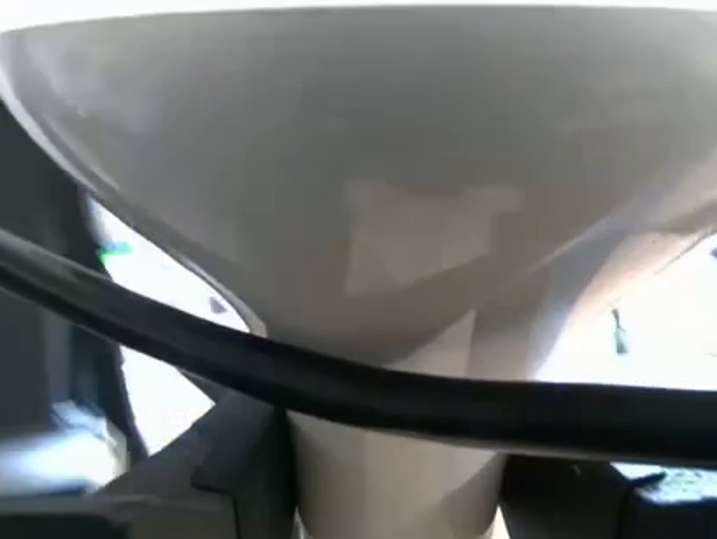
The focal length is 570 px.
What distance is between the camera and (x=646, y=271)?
0.07m

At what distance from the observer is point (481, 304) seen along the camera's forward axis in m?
0.06

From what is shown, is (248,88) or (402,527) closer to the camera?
(248,88)

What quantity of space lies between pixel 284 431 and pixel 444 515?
25mm

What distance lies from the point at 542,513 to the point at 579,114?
0.177 feet

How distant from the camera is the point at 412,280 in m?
0.06

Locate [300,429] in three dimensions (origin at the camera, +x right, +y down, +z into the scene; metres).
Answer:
(-0.008, 0.023, 0.079)

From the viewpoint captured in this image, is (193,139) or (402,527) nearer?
(193,139)

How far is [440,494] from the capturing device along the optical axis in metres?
0.08

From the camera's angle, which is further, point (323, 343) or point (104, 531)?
point (323, 343)

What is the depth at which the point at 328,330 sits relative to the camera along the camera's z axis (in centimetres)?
6.6

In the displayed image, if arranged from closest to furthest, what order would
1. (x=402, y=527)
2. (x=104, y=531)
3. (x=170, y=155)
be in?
(x=104, y=531)
(x=170, y=155)
(x=402, y=527)

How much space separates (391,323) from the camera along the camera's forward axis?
64 millimetres

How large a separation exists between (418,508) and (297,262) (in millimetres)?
40

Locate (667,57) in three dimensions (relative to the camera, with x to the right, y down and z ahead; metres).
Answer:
(0.026, -0.018, 0.048)

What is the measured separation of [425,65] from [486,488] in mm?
61

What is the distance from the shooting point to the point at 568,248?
2.29 inches

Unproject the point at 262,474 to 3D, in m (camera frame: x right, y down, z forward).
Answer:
(-0.012, 0.024, 0.067)

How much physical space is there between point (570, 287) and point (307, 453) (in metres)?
0.04

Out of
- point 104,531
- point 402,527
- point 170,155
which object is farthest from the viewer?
point 402,527

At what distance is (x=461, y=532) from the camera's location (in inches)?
3.23

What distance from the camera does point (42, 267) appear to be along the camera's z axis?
0.210 feet
